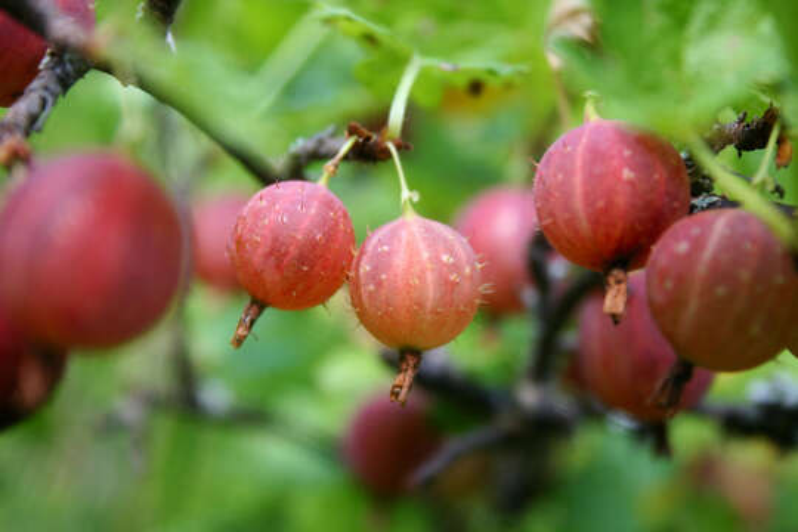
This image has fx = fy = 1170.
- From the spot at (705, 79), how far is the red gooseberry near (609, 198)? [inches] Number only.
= 0.6
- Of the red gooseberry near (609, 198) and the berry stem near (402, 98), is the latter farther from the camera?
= Yes.
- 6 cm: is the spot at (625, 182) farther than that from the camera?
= Yes.
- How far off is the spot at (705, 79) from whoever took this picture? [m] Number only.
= 0.109
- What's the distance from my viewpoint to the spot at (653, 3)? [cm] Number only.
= 11.1
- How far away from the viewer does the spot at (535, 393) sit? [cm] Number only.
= 19.4
